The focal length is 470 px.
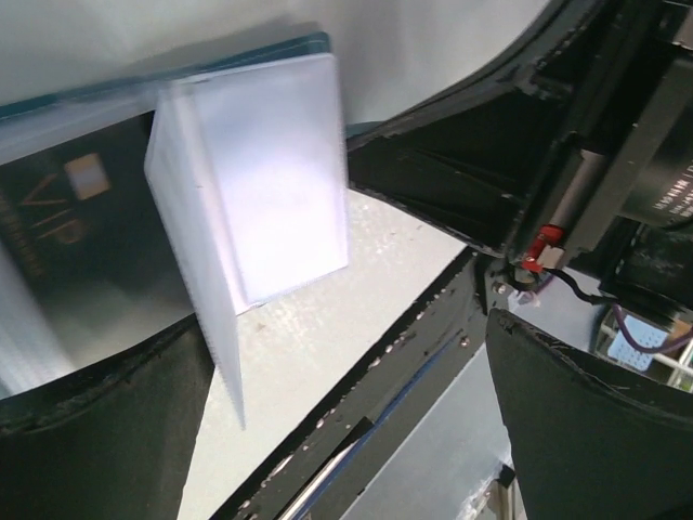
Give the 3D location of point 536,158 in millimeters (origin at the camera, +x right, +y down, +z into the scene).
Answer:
(68, -36, 165)

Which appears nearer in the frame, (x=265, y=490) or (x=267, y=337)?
(x=267, y=337)

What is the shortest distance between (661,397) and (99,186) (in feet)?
0.45

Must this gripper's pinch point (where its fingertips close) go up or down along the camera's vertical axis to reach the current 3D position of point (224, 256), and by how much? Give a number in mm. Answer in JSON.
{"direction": "up", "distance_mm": 20}

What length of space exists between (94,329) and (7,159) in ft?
0.18

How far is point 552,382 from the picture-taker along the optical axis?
0.10m

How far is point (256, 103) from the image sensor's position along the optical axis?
16.0cm

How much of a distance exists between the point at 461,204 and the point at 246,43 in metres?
0.10

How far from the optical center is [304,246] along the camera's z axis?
0.20 meters

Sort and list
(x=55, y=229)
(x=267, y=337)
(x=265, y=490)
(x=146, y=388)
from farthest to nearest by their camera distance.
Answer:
(x=265, y=490) → (x=267, y=337) → (x=55, y=229) → (x=146, y=388)

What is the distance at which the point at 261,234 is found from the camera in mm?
184

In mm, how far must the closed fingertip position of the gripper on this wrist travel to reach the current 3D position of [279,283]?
63

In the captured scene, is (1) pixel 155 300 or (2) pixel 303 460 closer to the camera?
(1) pixel 155 300

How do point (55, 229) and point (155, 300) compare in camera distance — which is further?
point (155, 300)

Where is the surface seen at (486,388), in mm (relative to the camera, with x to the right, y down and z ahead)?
(155, 141, 507)

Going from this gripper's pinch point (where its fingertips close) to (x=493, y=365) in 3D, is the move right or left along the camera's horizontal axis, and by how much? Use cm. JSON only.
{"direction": "right", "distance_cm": 4.3}

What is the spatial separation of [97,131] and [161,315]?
64mm

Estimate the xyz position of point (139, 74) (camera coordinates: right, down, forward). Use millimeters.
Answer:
(-64, -57, 143)

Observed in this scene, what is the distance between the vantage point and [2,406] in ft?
0.25

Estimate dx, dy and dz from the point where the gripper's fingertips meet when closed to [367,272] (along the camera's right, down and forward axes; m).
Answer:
(0.011, -0.011, 0.120)

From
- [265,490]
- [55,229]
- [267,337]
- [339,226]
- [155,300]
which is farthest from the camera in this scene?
[265,490]

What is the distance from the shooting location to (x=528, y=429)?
111 mm

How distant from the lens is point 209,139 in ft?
0.51

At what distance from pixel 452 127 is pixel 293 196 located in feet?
0.22

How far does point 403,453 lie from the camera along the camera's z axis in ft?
1.34

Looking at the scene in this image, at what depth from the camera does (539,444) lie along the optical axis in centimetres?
10.5

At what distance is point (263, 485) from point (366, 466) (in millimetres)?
109
